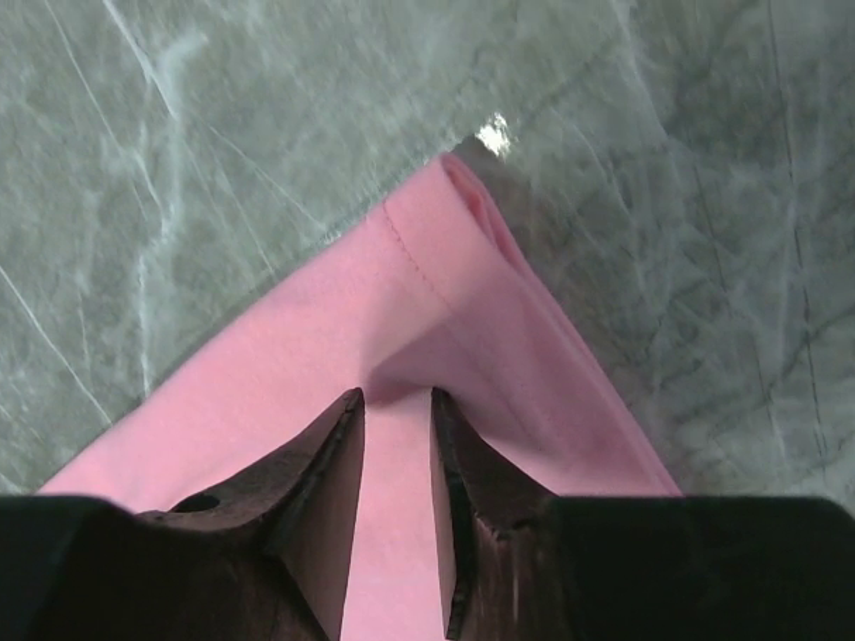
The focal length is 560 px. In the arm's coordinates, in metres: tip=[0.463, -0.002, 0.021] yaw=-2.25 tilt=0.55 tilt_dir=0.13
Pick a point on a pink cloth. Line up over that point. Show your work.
Pink cloth: at (424, 299)
Where the gripper would land: (399, 399)
Offset right in the image ≈ 0.009 m
Offset up in the image ≈ 0.032 m
Image right, in the arm's axes = (cos(yaw), sin(yaw)) = (cos(-2.25), sin(-2.25)) = (-0.628, -0.778)
Image up, in the arm's axes = (-sin(yaw), cos(yaw)) = (0.778, -0.628)
Move = offset right · image right + offset up · image up = 0.009 · (-0.628, -0.778) + 0.032 · (0.778, -0.628) = (0.019, -0.027) m
New position = tip + move = (0.463, -0.002) + (0.019, -0.027) = (0.482, -0.029) m
Distance to move = √(0.019² + (-0.027)²) = 0.033 m
Lined up already (within 0.02 m)? 0.033 ≥ 0.02, so no
